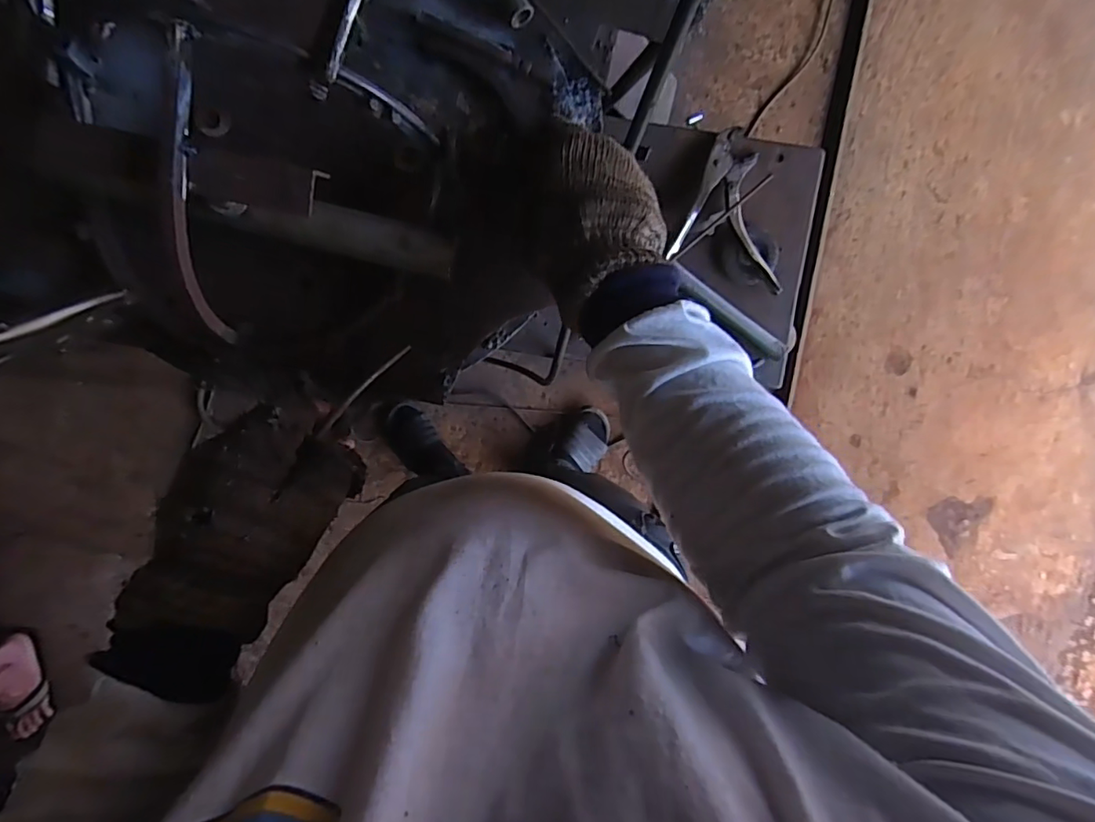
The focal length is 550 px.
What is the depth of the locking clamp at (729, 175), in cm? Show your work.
Edge pixels: (728, 128), (777, 293)
True size ≈ 22.8 cm
Apparent size = √((777 - 728)² + (293 - 128)²) = 172 px
Distance from the camera = focal length · true size / apparent size = 550 · 22.8 / 172 = 72.9 cm
